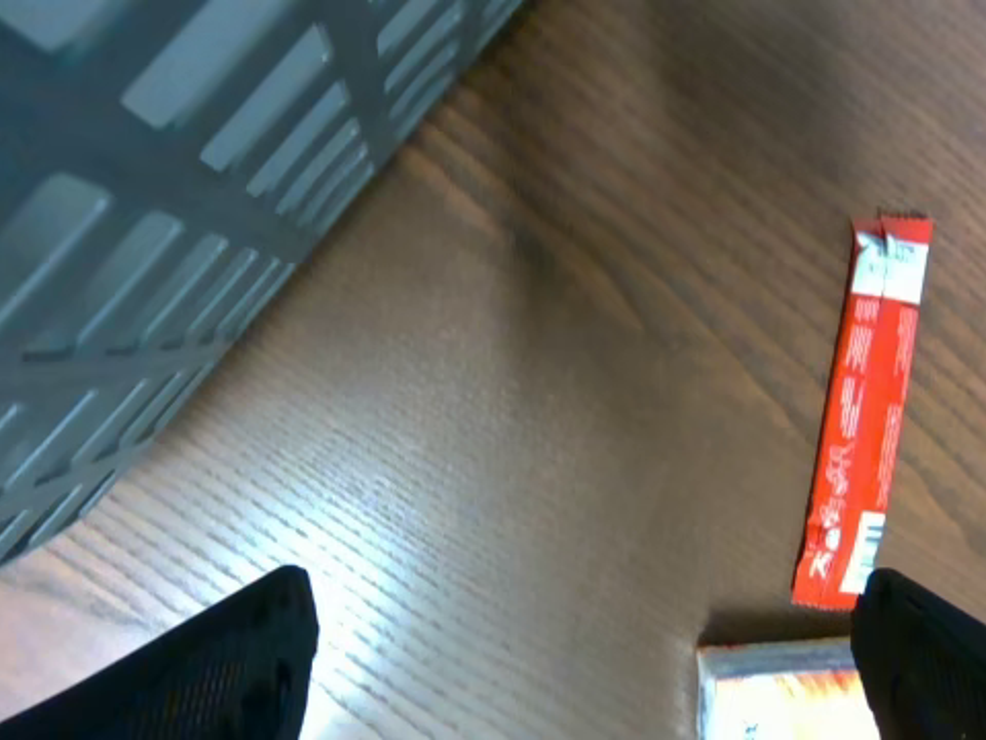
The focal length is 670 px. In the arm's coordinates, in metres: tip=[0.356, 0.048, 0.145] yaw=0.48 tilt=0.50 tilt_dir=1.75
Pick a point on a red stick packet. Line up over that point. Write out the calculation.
Red stick packet: pixel (892, 237)
Spot straight below the gripper: (509, 467)
Offset right in the picture ≈ 0.149 m
Offset up in the picture ≈ 0.091 m
Picture right, in the arm's axes = (cos(yaw), sin(yaw)) = (cos(0.48), sin(0.48)) = (0.887, 0.462)
Picture up, in the arm's axes = (-sin(yaw), cos(yaw)) = (-0.462, 0.887)
Move = offset right · picture right + offset up · picture up = 0.149 · (0.887, 0.462) + 0.091 · (-0.462, 0.887) = (0.090, 0.150) m
Target = tip + move = (0.356, 0.048) + (0.090, 0.150) = (0.446, 0.198) m
Length of the move = √(0.090² + 0.150²) = 0.175 m
Lined up to begin with (within 0.02 m)? 0.175 ≥ 0.02, so no
